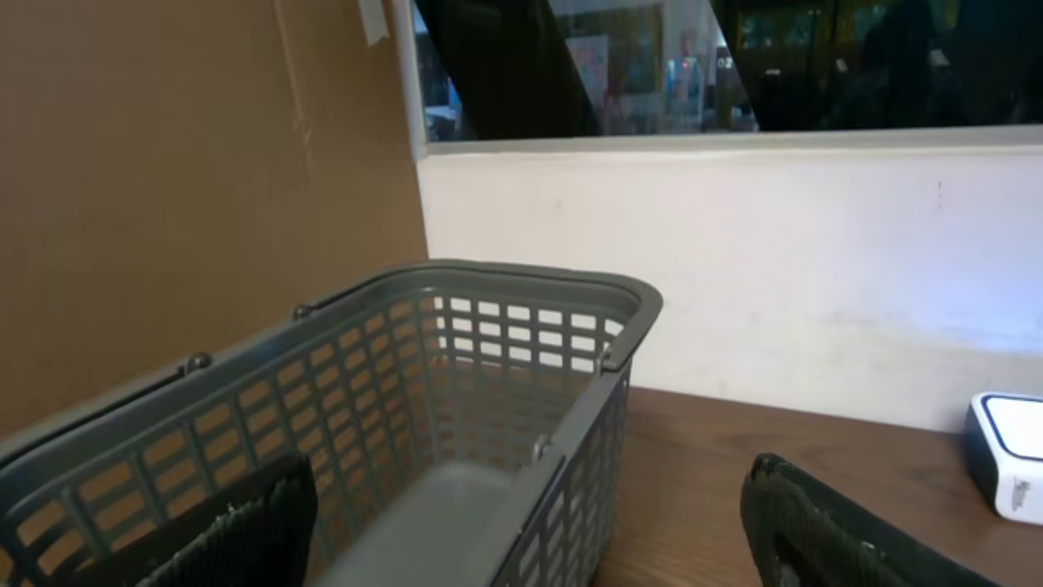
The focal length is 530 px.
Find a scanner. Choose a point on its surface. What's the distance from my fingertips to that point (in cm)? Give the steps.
Where the fingertips would meet: at (520, 481), depth ≈ 9.5 cm
Scanner: at (1007, 457), depth ≈ 54.0 cm
Forward = object depth - fingertip depth = 54.0 - 9.5 = 44.5 cm
Right of the fingertips ≈ 49.8 cm
Down from the fingertips ≈ 13.4 cm
Total distance = sqrt(forward^2 + right^2 + down^2) = sqrt(44.5^2 + 49.8^2 + 13.4^2) = 68.1 cm
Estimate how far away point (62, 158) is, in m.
0.419
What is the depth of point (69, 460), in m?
0.308
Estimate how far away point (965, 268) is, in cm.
62.2
